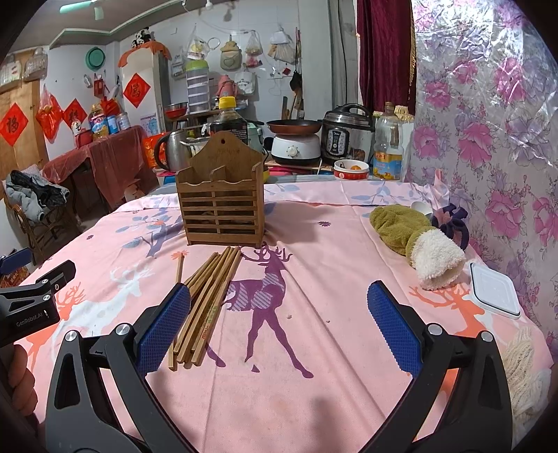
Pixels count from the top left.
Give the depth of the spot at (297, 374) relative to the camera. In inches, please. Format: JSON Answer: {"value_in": 6.4}
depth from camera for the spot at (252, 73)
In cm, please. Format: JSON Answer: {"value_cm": 195.6}
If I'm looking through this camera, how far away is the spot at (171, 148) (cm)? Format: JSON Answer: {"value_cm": 97.0}
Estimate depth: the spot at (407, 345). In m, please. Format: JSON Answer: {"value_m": 0.061}
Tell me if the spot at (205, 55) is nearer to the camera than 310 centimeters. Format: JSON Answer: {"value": true}
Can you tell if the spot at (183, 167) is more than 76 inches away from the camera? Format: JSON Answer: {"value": false}
